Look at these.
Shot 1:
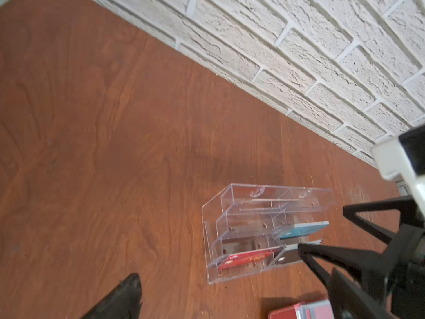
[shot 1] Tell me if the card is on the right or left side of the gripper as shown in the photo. right
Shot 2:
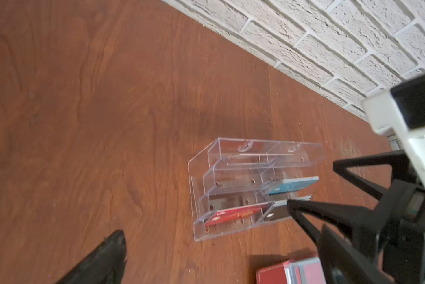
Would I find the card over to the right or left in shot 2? right
